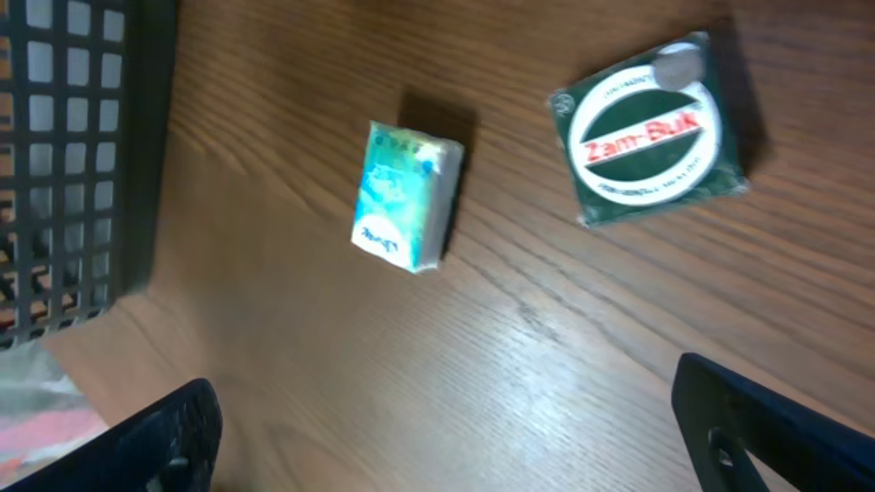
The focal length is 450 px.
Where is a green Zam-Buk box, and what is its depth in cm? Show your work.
Pixel: (645, 131)
Edges: (626, 61), (666, 207)
Apparent span = √((666 − 626)² + (207 − 61)²) = 151 px
Actual span ≈ 6.1 cm
Distance = focal length × actual span / apparent span = 450 × 6.1 / 151 = 18.2 cm
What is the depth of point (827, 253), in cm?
17.2
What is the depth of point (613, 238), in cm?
21.4
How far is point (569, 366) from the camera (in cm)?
23.6
